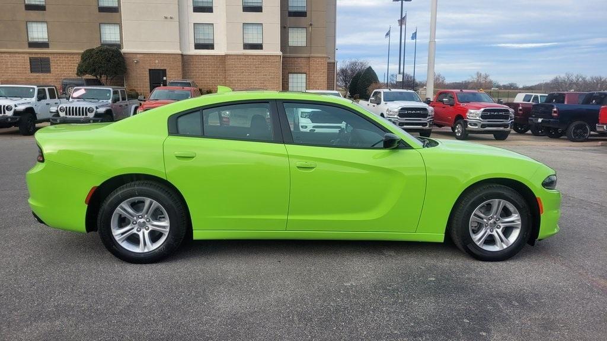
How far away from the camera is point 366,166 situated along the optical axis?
427 cm

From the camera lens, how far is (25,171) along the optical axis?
909 centimetres

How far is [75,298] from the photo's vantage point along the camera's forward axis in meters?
3.62

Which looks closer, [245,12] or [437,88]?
[245,12]

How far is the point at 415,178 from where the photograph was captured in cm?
430

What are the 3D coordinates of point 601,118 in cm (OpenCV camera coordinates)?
(1053, -185, 1631)

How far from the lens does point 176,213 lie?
422 cm

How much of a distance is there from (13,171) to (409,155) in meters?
8.14

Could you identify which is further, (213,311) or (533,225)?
(533,225)

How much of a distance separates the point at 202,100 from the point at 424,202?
232 cm

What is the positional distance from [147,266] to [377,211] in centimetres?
220

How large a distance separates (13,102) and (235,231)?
1521 cm

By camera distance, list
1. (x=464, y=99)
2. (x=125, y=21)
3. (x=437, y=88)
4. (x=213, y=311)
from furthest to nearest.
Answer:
(x=437, y=88)
(x=125, y=21)
(x=464, y=99)
(x=213, y=311)

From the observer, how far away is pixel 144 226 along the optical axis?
4.27 metres

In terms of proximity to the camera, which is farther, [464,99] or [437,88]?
[437,88]

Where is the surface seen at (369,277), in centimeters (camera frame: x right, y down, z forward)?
(59, 95, 409)

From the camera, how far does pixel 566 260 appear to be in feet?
15.2

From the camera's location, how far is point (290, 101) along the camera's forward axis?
4488 mm

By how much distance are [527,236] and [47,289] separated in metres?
4.34

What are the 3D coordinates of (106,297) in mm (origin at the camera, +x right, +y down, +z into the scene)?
(-1552, 1004, 3645)

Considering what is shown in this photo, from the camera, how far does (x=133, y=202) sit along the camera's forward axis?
4.27 metres

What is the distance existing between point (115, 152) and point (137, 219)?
65 centimetres

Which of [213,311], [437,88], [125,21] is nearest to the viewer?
[213,311]
